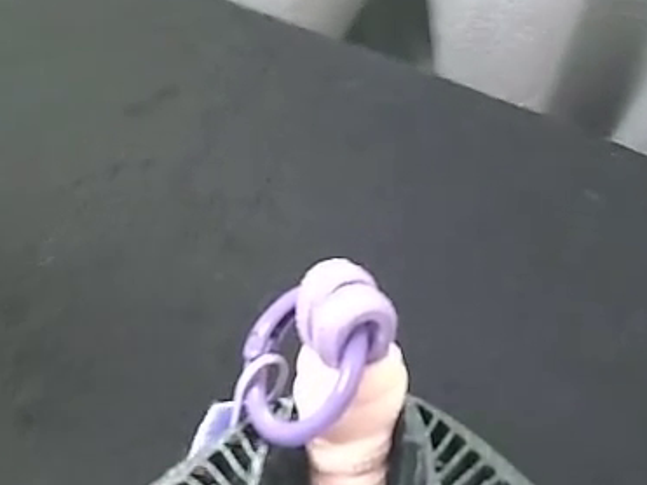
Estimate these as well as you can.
Query: I'd like the distance from the camera to the pink charm at (344, 403). [cm] Answer in JSON.
Result: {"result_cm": 11.7}
Query: I'd like the distance from the camera to pixel (367, 91). [cm] Answer in JSON.
Result: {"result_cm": 45.3}
Query: I'd like the distance from the camera to pixel (65, 88). [cm] Answer in JSON.
Result: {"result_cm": 47.5}
Query: I'd like the distance from the camera to pixel (494, 335). [cm] Answer in JSON.
Result: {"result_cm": 37.2}
Query: I'd like the distance from the camera to pixel (454, 122). [cm] Answer in JSON.
Result: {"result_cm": 43.7}
